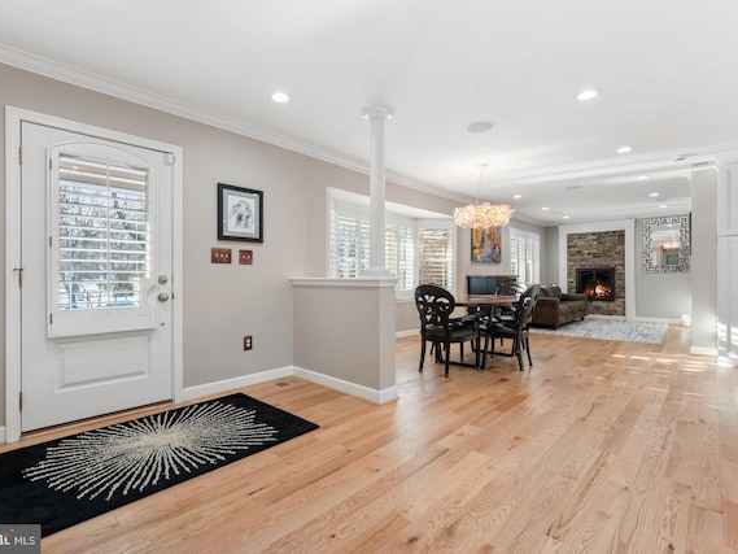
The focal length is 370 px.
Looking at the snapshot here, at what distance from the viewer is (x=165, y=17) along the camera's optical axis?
2.04m

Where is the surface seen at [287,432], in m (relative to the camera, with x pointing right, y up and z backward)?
(-0.54, -1.03, -2.45)

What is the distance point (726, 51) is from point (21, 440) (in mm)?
5060

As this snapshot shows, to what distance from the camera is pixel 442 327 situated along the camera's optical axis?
12.6 ft

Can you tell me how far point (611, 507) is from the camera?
5.48 ft

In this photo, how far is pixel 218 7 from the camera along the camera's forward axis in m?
1.96

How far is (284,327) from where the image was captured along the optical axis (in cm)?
379

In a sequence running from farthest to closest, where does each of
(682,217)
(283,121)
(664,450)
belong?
(682,217)
(283,121)
(664,450)

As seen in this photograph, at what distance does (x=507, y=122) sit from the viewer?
11.4ft

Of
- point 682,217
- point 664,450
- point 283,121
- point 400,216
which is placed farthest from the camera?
point 682,217

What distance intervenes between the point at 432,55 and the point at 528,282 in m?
7.56

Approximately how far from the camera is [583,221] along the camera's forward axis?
363 inches

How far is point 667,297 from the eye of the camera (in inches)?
320

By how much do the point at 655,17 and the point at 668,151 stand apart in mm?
2863

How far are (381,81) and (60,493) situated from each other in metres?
3.07

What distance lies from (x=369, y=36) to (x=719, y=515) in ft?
9.66

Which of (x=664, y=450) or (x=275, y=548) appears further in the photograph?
(x=664, y=450)

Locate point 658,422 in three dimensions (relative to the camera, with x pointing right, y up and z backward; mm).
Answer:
(2046, -1029, -2642)

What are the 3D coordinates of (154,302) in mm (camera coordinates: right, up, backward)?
(-1686, -205, -2903)

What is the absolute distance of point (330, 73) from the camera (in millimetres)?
2613

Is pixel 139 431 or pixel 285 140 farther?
pixel 285 140

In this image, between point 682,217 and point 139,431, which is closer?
point 139,431

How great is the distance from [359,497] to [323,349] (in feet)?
6.07
